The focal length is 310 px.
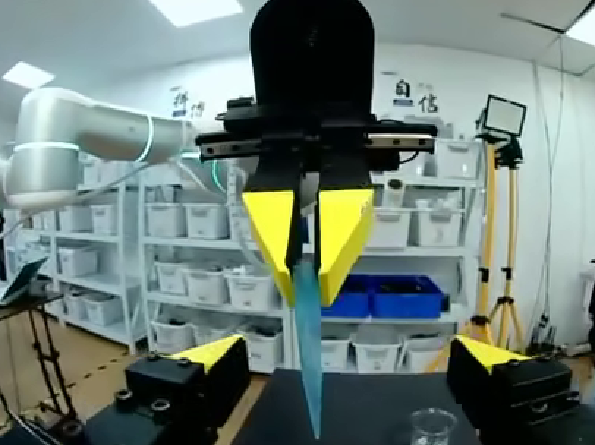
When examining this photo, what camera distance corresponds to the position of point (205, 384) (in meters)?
0.076

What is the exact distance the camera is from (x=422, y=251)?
166.0cm

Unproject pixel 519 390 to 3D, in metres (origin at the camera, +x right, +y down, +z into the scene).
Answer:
(0.054, 0.043, 0.054)

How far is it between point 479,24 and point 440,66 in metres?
0.536

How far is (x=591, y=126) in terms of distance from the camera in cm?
179.1

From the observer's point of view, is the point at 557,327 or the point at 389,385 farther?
the point at 557,327

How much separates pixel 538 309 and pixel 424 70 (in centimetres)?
224.8

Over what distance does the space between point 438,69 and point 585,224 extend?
1.907m

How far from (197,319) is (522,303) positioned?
2.590m

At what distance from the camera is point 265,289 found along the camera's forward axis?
1.816 m

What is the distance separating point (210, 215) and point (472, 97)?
7.274 feet

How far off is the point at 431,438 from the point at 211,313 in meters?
2.155

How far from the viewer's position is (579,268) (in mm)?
1833

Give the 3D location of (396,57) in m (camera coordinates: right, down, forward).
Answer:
(0.770, -1.388, 2.222)

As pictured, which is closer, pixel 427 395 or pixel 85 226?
pixel 427 395

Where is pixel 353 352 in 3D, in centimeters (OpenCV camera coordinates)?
(35.4, 86.5, 191.0)

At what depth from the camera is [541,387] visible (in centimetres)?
5.2

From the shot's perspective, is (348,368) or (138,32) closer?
(348,368)

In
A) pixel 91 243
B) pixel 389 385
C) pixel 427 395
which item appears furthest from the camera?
pixel 91 243

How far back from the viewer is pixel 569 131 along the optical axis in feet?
6.109

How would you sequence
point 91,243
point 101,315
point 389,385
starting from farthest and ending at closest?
point 91,243
point 101,315
point 389,385

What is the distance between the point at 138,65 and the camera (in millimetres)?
2647

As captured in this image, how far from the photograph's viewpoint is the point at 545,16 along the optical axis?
1.284 meters
